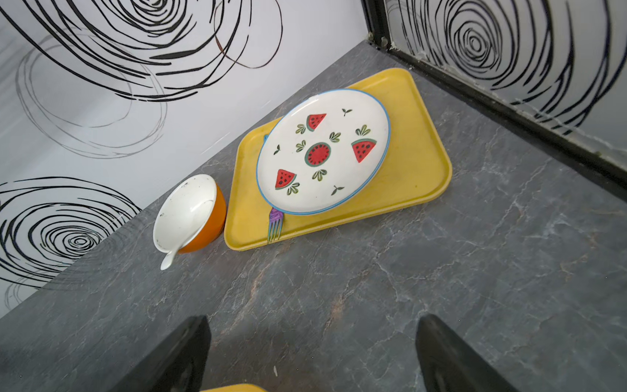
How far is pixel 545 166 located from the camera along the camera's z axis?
239 millimetres

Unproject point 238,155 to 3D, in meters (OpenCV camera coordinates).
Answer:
(-0.135, -0.069, 0.445)

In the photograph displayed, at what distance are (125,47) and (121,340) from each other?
1.368ft

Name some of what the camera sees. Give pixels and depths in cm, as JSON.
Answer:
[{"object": "flat yellow tray", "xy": [418, 157], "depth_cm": 29.7}, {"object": "white plate", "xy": [323, 150], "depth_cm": 36.0}, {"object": "orange bowl", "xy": [190, 214], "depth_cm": 41.0}, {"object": "purple fork", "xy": [275, 224], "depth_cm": 34.3}]

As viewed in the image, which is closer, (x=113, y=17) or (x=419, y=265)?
(x=419, y=265)

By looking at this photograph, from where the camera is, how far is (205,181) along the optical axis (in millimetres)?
390

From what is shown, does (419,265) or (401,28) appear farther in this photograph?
(401,28)

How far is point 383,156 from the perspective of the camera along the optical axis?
293mm

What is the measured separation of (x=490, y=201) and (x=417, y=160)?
83mm

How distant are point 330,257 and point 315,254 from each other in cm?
2.1

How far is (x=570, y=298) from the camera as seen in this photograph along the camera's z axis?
19.3 cm

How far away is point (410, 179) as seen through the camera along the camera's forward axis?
0.952 ft

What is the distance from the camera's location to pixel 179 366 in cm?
7.7

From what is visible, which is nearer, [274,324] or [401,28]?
[274,324]

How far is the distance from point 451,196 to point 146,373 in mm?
278

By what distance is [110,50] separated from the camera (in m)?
0.375

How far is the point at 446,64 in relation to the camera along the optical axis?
1.297 feet

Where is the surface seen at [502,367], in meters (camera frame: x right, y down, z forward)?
(0.142, 0.120, 0.193)
